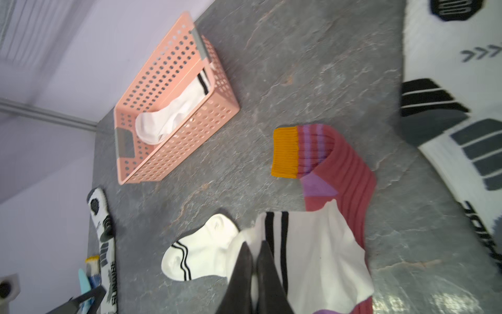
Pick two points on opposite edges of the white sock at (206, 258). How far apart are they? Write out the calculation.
Real size ≈ 8.7 cm
Edge pixels: (189, 235), (218, 275)
Size in pixels = √((218 - 189)² + (275 - 235)²) = 49 px
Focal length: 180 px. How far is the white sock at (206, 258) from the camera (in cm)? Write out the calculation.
Depth = focal length · real size / size in pixels = 180 · 8.7 / 49 = 32.0 cm
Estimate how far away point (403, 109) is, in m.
0.202
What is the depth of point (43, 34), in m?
0.447
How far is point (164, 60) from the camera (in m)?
0.381
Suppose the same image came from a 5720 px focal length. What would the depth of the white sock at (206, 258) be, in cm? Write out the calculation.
Depth = focal length · real size / size in pixels = 5720 · 8.7 / 49 = 1015.6 cm
